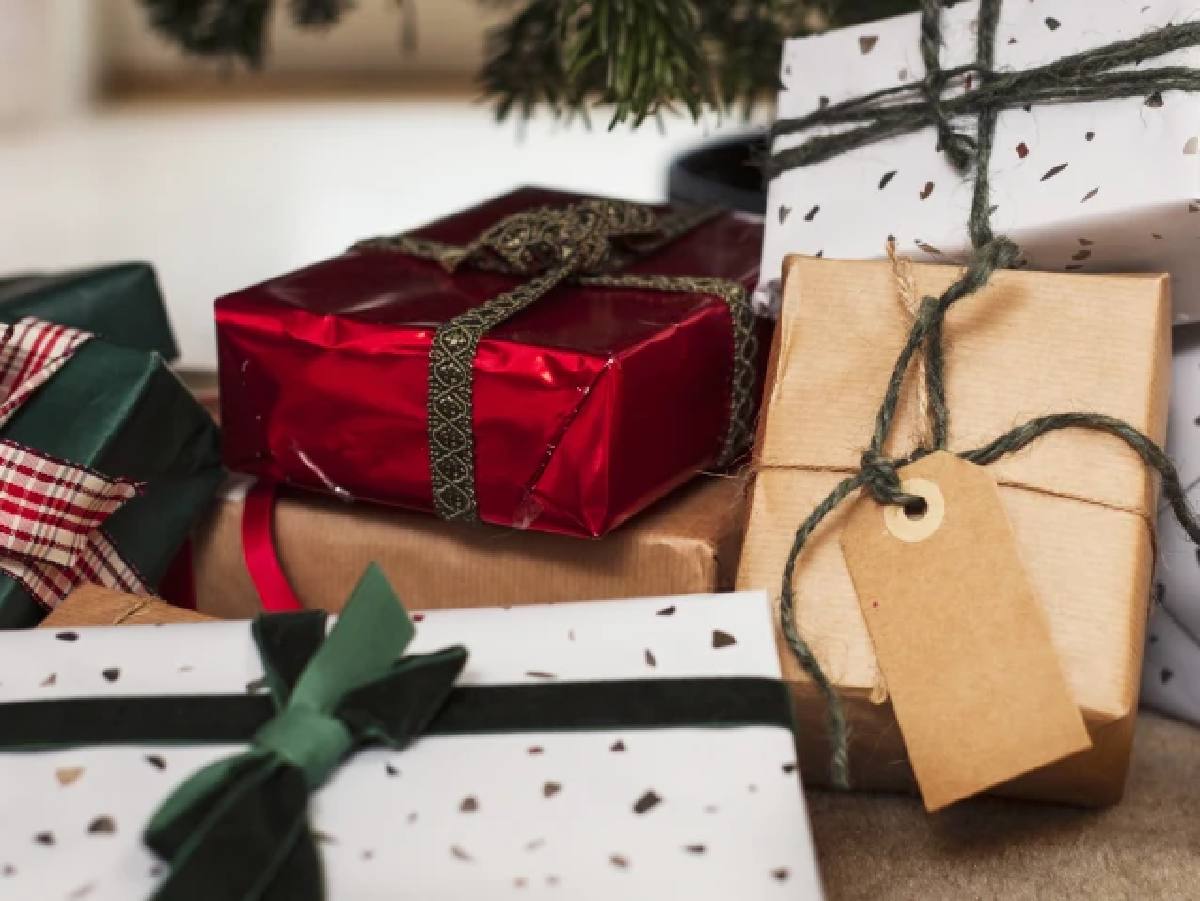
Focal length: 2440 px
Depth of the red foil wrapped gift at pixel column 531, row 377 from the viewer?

97.7 centimetres.

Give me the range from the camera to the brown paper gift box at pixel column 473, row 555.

103.4 centimetres.

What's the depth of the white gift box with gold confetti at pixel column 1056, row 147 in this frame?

97.9 centimetres.

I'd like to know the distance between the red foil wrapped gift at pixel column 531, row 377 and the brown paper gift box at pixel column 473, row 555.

10.1 centimetres.

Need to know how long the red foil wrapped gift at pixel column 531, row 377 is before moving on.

22.3 centimetres.

